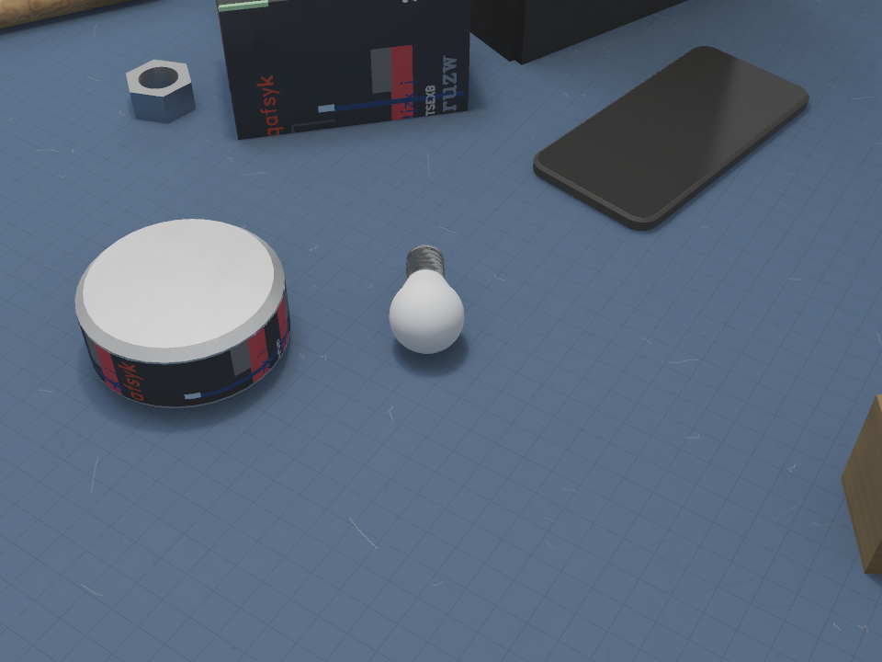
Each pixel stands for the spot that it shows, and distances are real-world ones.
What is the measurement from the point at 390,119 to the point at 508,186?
0.266ft

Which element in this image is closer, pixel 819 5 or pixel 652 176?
pixel 652 176

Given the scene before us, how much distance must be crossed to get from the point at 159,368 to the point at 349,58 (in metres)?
0.21

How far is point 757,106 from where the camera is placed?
597mm

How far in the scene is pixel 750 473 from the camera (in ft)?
1.44

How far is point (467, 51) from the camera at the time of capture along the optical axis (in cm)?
58.0

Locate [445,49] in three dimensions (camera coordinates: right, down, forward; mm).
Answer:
(2, -143, 576)

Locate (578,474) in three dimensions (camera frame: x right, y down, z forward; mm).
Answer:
(53, 56, 438)

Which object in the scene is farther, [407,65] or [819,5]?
[819,5]

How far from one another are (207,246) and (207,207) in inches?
3.09

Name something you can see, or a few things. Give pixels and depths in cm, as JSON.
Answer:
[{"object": "bulb", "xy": [426, 304], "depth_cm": 46.0}, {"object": "phone", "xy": [670, 136], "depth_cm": 57.8}]

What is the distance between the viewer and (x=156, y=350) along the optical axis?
436mm

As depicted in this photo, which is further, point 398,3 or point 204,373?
point 398,3

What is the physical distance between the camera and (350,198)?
0.56m

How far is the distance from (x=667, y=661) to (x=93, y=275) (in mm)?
270

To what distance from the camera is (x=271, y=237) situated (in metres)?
0.53

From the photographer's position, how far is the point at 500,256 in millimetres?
525

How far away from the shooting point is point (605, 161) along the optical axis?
0.56 m
